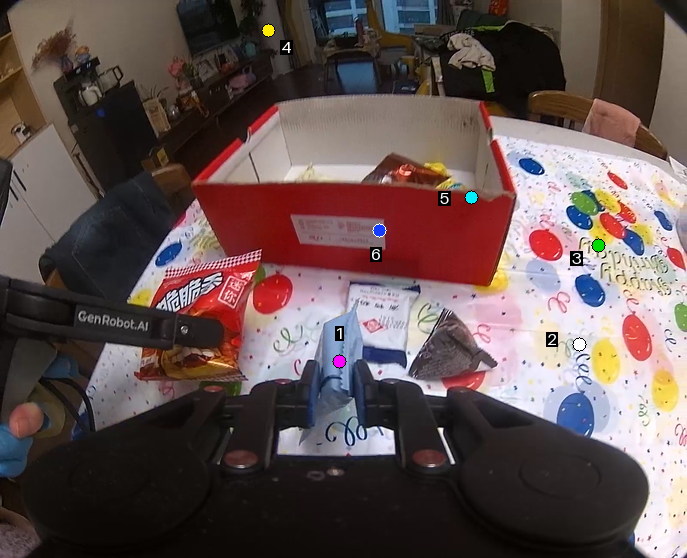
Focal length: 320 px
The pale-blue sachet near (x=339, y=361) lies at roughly 0.136 metres from the camera.
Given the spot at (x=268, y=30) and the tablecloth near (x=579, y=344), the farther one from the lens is the spot at (x=268, y=30).
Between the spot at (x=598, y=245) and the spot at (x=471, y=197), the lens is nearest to the spot at (x=471, y=197).
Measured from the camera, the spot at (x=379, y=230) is 0.258 metres away.
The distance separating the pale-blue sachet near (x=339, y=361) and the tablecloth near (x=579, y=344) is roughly 0.234 metres.
